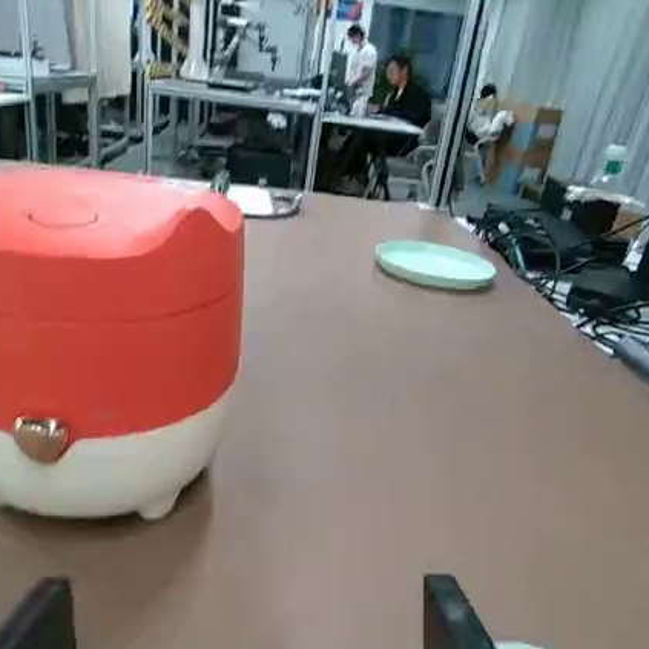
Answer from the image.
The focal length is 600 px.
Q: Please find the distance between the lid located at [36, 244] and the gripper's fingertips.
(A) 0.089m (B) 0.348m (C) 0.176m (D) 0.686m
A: C
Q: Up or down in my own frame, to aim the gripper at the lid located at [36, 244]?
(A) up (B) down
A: A
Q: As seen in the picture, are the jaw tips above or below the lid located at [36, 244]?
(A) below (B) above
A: A
